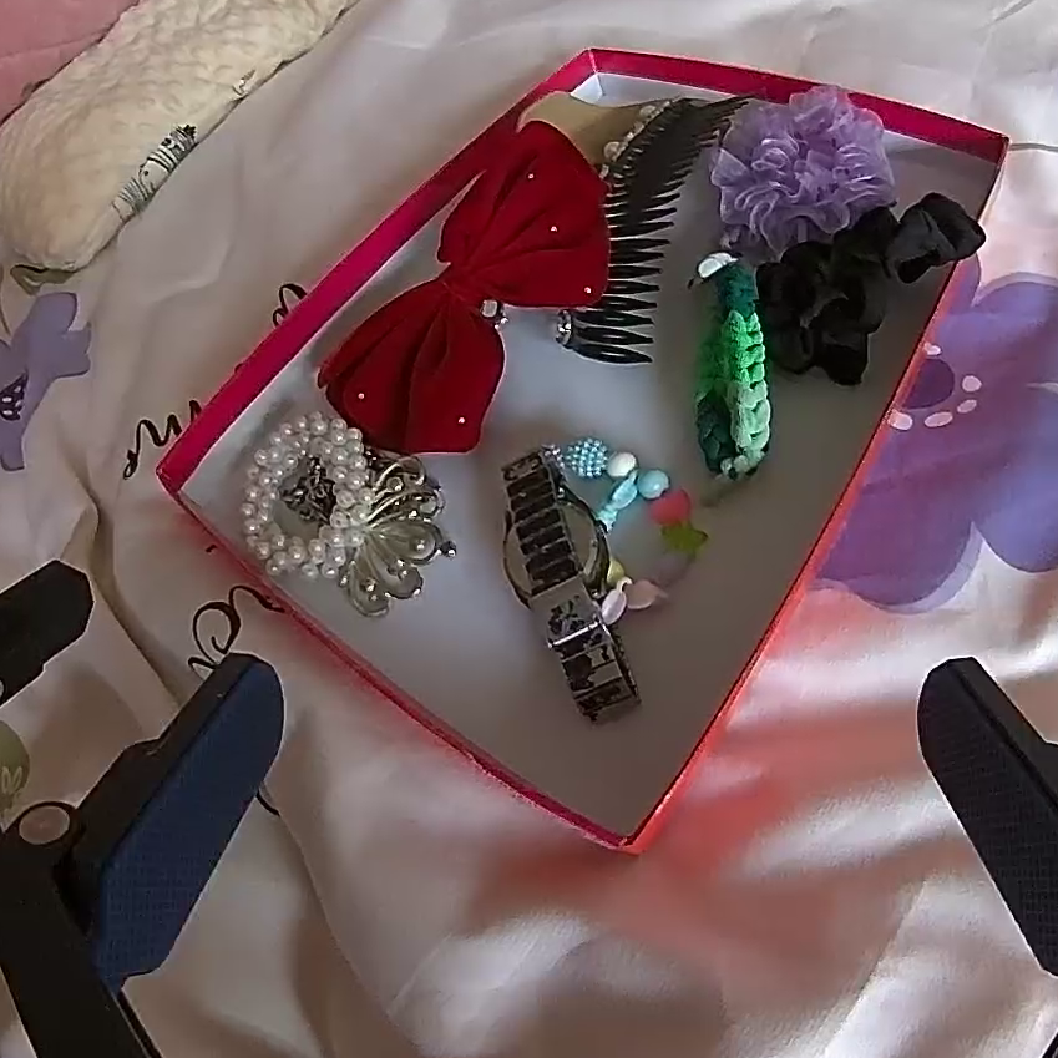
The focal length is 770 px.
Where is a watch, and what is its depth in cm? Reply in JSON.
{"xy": [565, 583], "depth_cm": 19.8}
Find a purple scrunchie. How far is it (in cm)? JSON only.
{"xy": [804, 162], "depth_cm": 26.4}
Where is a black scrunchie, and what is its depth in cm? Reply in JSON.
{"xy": [866, 287], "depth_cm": 21.0}
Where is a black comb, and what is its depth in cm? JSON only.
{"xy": [643, 229], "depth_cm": 24.8}
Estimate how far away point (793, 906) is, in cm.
14.8
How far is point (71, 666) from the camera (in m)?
0.243
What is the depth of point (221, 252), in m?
0.366
